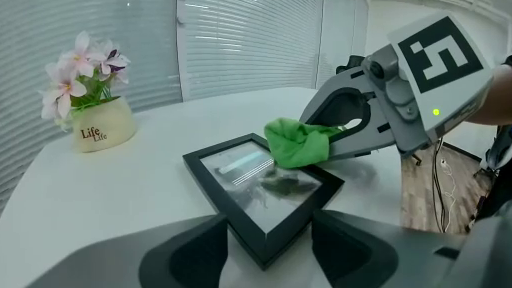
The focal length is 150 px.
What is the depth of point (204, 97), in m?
0.548
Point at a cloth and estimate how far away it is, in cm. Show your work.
Location: (296, 143)
Endpoints: (267, 140), (330, 150)
Apparent span = √((330 − 267)² + (150 − 140)²) = 64 px
True span ≈ 6.6 cm
Distance from the camera = focal length × true span ÷ apparent span = 150 × 6.6 ÷ 64 = 15.5 cm
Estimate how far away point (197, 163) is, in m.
0.159
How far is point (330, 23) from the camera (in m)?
1.041
